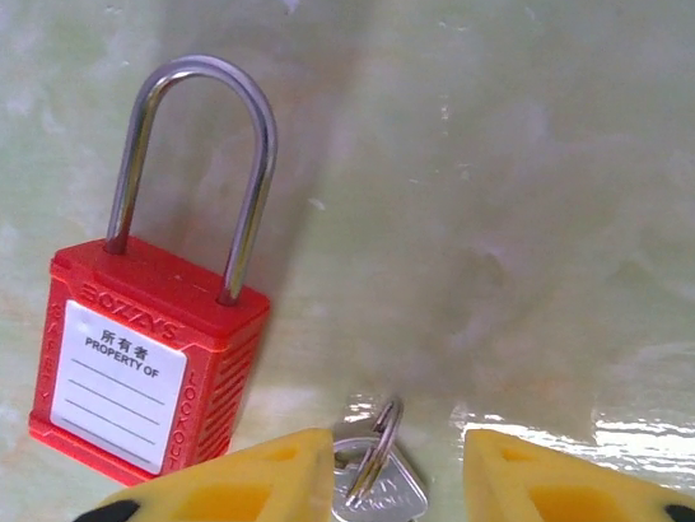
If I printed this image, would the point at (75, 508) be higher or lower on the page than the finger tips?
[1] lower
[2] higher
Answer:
1
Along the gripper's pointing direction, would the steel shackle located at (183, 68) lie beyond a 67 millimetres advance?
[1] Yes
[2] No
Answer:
2
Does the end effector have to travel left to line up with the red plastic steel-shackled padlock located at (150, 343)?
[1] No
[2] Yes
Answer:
2
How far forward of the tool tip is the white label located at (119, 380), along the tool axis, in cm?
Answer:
0.5 centimetres
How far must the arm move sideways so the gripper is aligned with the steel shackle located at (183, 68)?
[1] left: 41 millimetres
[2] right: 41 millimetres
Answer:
1
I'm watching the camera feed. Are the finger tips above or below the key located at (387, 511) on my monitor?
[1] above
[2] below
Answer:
1
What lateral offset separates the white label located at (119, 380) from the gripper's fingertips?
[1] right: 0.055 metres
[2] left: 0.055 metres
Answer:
2
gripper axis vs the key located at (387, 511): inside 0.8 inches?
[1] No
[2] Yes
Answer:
1
